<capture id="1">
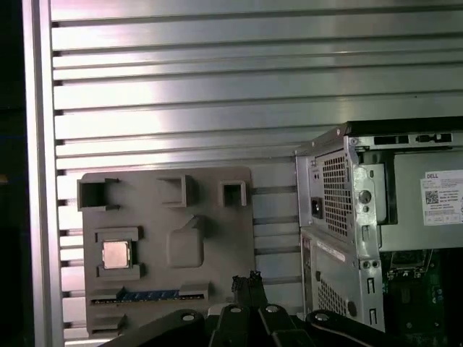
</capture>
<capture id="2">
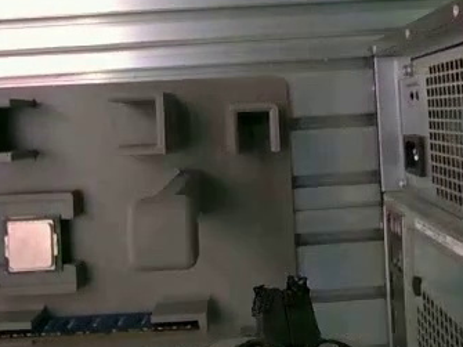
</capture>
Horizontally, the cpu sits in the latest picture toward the left.
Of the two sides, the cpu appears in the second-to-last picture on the left.
